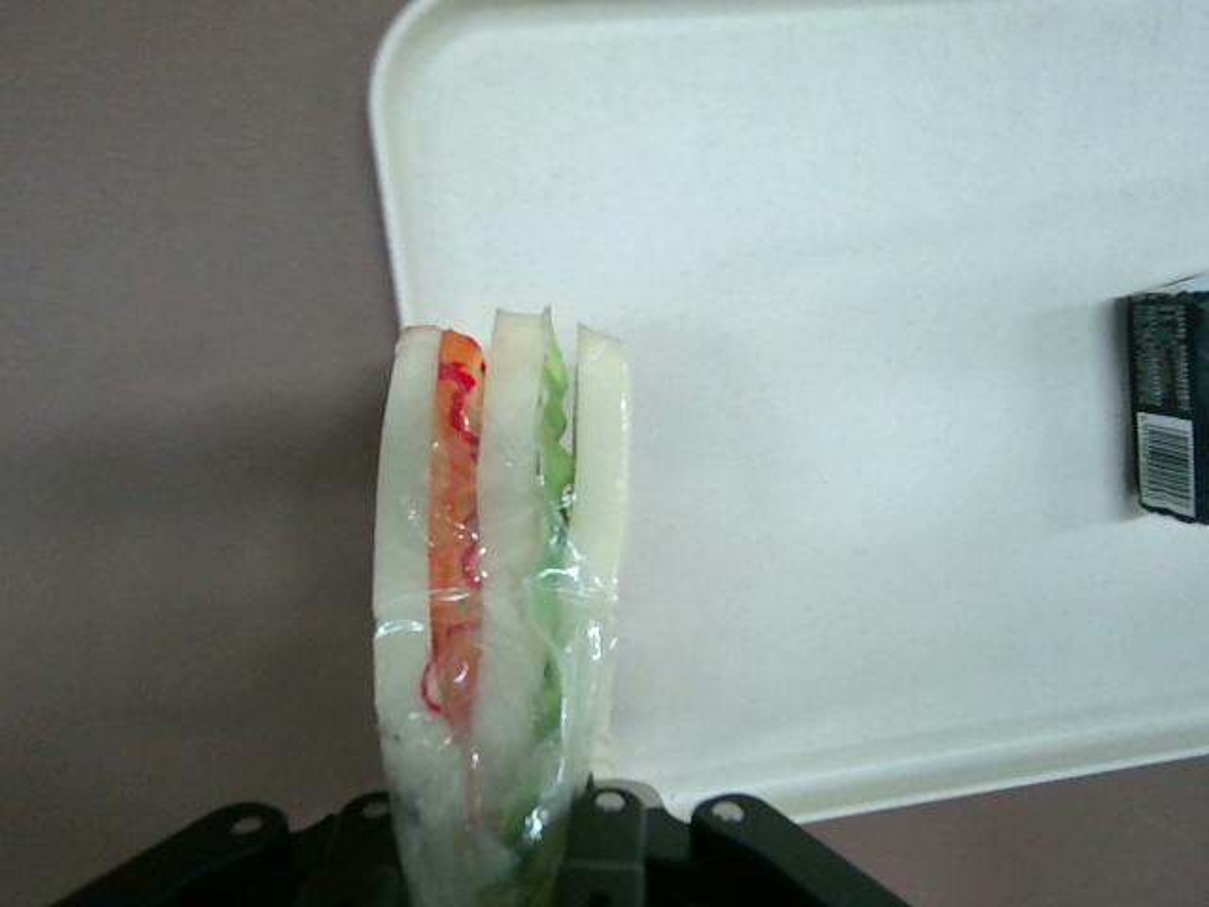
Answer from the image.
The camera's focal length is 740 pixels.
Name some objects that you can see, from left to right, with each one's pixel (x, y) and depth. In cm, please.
1. white tray: [860, 265], 22.7 cm
2. black box: [1168, 327], 22.3 cm

